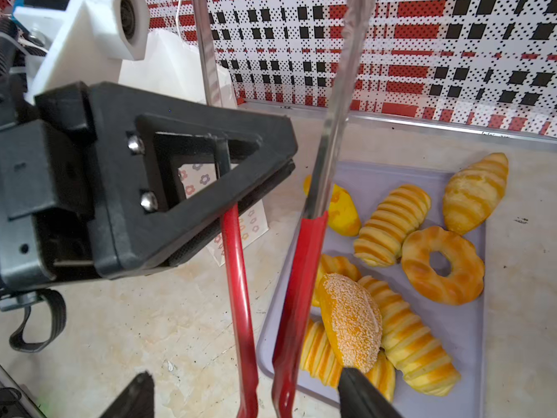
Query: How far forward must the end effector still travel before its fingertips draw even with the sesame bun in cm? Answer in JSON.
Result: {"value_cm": 17.3}
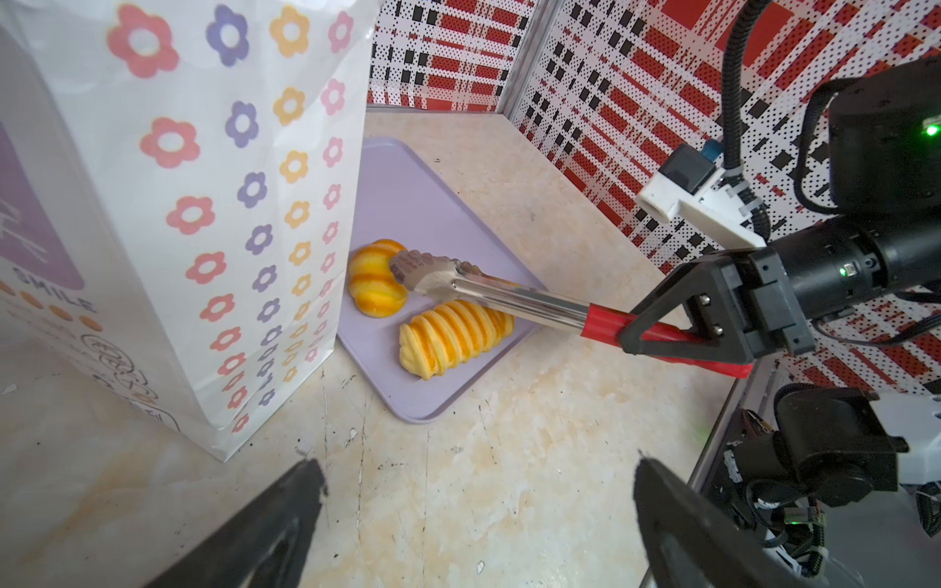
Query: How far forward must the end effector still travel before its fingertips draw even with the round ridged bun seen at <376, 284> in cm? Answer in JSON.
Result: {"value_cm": 23.9}
